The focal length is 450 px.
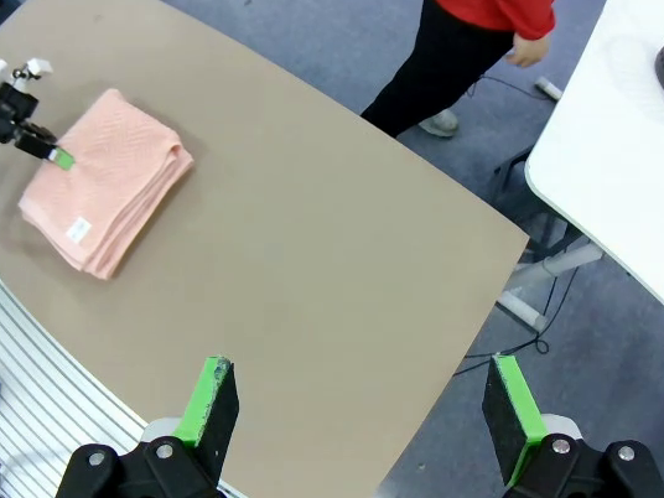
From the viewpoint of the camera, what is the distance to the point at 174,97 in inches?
28.48

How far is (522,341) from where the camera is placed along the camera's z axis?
1634 millimetres

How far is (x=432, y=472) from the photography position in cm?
150.1

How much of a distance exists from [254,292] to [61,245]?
0.309 metres

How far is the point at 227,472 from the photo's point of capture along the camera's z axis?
0.596 m

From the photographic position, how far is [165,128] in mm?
639

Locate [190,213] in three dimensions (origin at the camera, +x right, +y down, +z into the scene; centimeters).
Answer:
(-22.4, -5.6, 68.0)

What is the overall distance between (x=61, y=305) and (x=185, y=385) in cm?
24.8

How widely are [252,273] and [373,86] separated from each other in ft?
4.322

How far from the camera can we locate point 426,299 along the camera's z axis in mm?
677

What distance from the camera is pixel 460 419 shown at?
1.554 meters

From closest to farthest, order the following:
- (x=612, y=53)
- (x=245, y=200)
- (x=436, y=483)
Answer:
(x=245, y=200) < (x=612, y=53) < (x=436, y=483)

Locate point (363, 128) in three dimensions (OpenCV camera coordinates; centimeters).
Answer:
(5.3, -20.4, 73.4)

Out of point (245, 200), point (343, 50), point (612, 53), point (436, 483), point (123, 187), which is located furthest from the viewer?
point (343, 50)

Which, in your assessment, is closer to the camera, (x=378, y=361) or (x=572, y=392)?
(x=378, y=361)

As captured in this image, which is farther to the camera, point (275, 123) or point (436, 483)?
point (436, 483)

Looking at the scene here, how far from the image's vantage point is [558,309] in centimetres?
166.9

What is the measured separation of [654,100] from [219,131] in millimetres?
979

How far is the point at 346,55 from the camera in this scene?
5.799ft

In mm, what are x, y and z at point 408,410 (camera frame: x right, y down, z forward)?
(114, 244, 637)

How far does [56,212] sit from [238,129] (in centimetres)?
32.7

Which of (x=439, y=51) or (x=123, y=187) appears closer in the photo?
(x=123, y=187)

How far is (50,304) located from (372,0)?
1.859m
